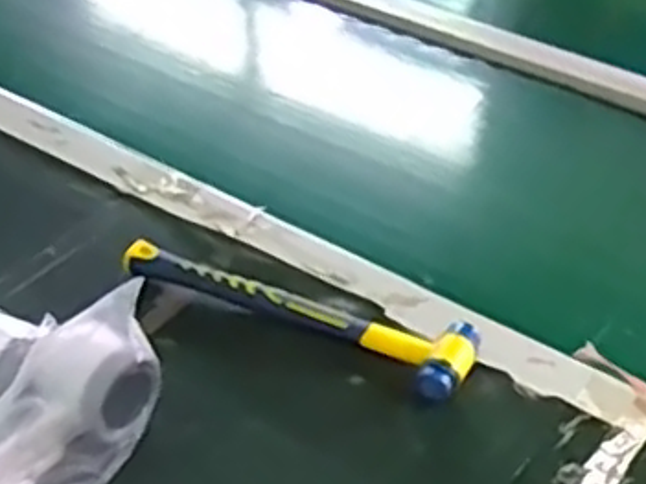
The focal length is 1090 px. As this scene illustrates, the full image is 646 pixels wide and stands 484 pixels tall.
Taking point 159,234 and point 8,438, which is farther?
point 159,234

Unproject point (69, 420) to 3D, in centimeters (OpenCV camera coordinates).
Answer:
(-14.2, 10.0, 61.0)

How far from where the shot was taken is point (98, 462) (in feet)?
2.050

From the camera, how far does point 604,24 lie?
6.626ft

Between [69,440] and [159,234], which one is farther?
[159,234]

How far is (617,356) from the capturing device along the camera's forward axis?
69.7 cm

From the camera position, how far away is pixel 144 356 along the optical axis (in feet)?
2.074

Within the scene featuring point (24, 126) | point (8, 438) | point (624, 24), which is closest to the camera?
point (8, 438)

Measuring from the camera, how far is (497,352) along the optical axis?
2.259 ft

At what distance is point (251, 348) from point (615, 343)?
0.235 m

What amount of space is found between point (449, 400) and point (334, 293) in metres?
0.119

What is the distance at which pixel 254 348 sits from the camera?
69.9 centimetres

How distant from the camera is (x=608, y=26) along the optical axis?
2.020m

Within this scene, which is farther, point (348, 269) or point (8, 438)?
point (348, 269)

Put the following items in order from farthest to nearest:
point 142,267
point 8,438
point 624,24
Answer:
1. point 624,24
2. point 142,267
3. point 8,438

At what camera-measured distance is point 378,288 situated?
74.8 centimetres

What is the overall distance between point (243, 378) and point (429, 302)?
0.444ft

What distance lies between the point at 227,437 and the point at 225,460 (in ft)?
0.052

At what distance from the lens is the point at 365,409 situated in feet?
2.163

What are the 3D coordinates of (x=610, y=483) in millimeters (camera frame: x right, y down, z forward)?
(159, 134, 600)

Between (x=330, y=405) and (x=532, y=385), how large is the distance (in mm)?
126

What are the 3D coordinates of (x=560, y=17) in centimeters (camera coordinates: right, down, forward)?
(43.6, -41.2, 201.3)

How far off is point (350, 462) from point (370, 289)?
151 millimetres
